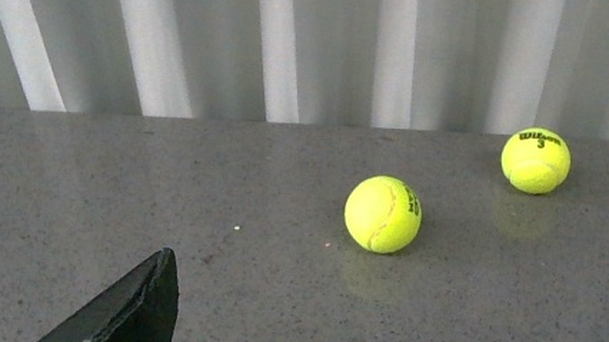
Question: Can you tell how far the Wilson tennis ball at <536, 153> is from the camera (cm)? A rough figure will do. Just the number.
Answer: 57

Question: Estimate the Wilson tennis ball at <536, 153>'s real width, not how big it looks in the image. Answer in cm. A rough figure will do. Just the number.
Answer: 7

